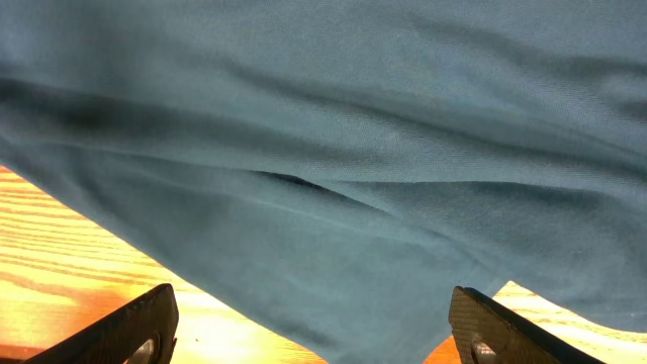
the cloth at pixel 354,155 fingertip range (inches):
6
